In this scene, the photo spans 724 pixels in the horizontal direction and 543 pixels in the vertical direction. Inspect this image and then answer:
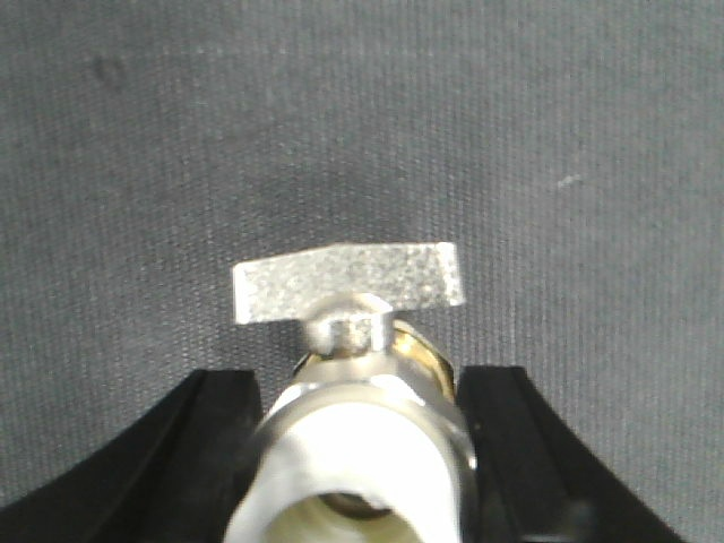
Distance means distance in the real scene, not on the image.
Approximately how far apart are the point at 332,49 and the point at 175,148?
0.165ft

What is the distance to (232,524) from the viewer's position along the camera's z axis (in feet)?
0.28

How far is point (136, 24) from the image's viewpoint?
0.483 feet

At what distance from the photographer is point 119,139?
5.97 inches

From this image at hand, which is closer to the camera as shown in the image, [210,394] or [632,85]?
[210,394]

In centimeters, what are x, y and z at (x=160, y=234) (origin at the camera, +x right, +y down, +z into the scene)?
(-5.3, -0.4, 15.6)

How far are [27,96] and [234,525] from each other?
0.12 meters

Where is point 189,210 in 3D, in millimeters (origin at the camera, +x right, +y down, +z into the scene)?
(-45, -11, 155)

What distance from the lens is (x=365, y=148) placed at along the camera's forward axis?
15.5cm

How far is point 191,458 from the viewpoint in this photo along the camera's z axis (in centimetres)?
8.3

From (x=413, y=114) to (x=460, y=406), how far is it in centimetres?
8.6

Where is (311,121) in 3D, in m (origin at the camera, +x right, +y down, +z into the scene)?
(-0.011, -0.035, 0.153)

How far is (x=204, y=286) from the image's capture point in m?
0.16

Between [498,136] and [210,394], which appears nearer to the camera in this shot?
[210,394]

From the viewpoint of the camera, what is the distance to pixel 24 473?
0.16 meters

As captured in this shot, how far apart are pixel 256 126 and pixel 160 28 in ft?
0.12

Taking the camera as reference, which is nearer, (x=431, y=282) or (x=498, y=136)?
(x=431, y=282)

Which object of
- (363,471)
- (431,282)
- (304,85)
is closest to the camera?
(363,471)

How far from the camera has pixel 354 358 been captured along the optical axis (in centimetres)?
10.3

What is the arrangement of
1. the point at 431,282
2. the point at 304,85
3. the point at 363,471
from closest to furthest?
the point at 363,471 → the point at 431,282 → the point at 304,85

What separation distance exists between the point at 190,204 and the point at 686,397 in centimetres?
15.6

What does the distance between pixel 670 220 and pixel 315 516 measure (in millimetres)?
130

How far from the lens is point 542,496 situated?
0.07 meters
